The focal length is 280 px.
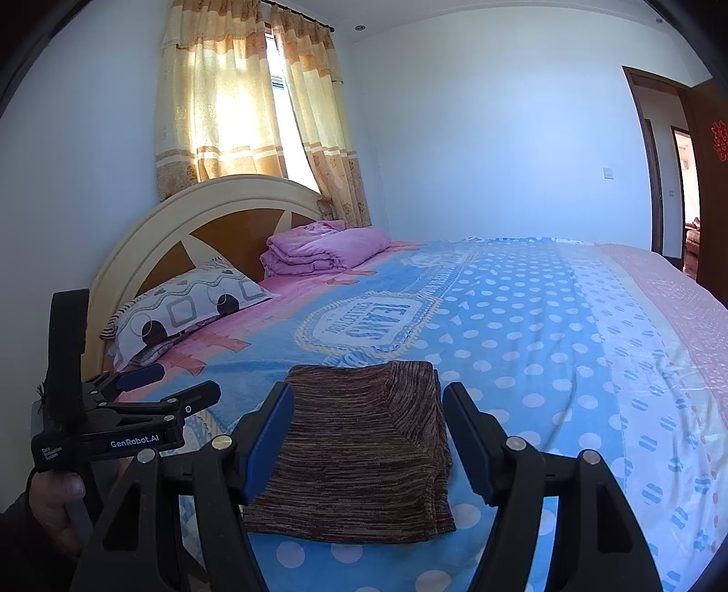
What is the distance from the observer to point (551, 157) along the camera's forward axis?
5.274 feet

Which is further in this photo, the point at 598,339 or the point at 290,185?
the point at 290,185

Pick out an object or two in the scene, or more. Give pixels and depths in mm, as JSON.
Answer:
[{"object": "curved headboard", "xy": [191, 219], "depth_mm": 948}, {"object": "brown striped knit garment", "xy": [364, 451], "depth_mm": 262}]

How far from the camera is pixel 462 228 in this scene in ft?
7.329

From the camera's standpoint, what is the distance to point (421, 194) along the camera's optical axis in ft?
7.533

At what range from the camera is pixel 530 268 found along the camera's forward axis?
2.686ft

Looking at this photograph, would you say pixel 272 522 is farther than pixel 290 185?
No

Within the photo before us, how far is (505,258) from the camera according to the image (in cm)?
95.8

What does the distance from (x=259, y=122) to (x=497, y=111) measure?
1817 millimetres

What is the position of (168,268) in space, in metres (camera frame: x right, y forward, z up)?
(-0.793, 0.901, 0.176)

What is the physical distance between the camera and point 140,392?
17.31 inches

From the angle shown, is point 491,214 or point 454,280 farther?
point 491,214

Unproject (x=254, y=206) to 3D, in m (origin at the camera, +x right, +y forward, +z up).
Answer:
(-0.546, 1.207, 0.510)

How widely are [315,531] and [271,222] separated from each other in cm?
137.2

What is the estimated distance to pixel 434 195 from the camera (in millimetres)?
2239

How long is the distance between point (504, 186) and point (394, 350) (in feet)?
6.811

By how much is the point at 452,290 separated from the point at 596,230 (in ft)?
6.348

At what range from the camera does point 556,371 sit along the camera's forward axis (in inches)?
13.44
